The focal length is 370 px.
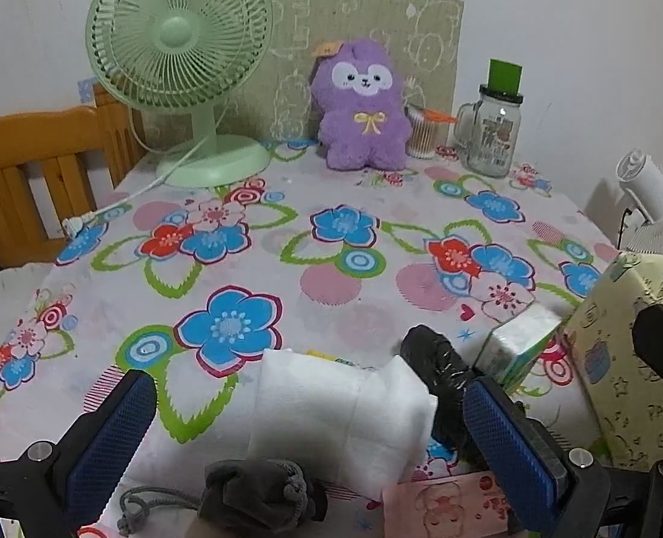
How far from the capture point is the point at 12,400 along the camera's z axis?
0.192 m

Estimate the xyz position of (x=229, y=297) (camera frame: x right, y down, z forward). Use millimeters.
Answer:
(-85, 24, 305)

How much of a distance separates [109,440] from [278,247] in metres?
0.300

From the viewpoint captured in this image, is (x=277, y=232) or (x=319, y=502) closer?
(x=319, y=502)

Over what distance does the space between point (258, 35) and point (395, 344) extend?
357 mm

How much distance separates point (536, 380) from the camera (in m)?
0.247

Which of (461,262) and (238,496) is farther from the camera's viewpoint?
(461,262)

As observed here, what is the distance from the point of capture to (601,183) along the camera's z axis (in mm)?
736

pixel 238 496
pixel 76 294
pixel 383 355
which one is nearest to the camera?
pixel 238 496

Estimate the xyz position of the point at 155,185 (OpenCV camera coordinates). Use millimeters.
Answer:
(-246, -118, 471)

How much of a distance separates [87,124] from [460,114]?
653 millimetres

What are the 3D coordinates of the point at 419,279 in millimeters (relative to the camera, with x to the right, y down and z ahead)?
(81, 9, 337)

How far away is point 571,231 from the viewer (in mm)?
434

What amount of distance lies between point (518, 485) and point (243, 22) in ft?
1.437

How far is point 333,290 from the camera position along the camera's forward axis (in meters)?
0.319

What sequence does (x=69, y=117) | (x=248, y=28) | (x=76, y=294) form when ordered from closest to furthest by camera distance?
(x=76, y=294) → (x=248, y=28) → (x=69, y=117)

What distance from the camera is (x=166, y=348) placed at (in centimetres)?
25.6

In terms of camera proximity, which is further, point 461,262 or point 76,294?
point 461,262

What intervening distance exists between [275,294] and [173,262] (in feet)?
0.362

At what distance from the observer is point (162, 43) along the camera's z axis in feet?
1.015

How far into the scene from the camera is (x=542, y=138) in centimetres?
66.0

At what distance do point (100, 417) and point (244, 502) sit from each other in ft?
0.286

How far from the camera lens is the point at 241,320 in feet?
0.939
